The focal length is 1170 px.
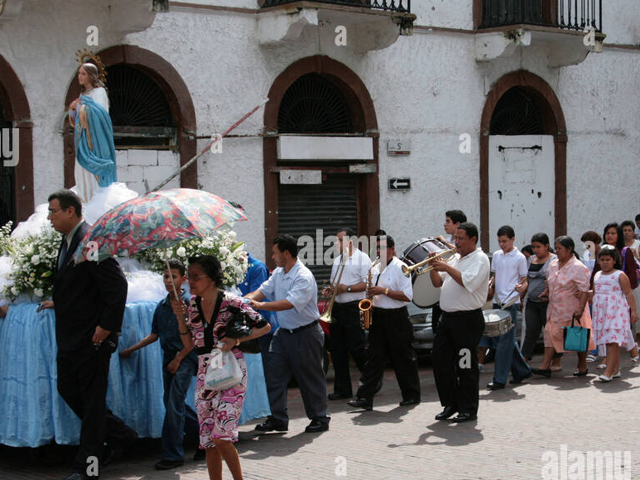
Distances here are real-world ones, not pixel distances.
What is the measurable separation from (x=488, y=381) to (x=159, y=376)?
5510 millimetres

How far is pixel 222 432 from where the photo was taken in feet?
23.0

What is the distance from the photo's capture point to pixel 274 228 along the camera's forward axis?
57.6ft

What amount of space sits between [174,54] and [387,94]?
12.7 ft

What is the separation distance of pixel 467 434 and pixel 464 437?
18 centimetres

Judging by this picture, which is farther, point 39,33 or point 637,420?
point 39,33

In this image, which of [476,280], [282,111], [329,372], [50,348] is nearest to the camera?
[50,348]

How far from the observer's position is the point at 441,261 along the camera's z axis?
10561 mm

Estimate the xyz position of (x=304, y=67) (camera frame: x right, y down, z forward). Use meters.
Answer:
(-0.24, -2.63, 18.00)

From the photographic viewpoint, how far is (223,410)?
7021mm

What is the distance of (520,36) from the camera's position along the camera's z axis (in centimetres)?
1962

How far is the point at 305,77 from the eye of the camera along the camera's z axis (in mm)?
18307

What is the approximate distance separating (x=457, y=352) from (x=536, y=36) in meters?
10.6

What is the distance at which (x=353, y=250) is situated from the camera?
41.6 feet

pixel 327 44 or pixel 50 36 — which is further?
pixel 327 44

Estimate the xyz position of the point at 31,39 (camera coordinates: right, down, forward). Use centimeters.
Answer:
(-372, -259, 1530)

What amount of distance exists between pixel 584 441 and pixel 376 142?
965 cm

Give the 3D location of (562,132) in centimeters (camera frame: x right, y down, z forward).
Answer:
(439, -194, 2121)

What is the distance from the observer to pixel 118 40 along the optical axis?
1605cm

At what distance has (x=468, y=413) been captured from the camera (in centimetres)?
1077

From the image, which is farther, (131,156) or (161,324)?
(131,156)

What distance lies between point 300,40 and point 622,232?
18.4ft

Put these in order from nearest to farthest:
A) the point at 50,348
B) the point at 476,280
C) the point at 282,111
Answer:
the point at 50,348
the point at 476,280
the point at 282,111
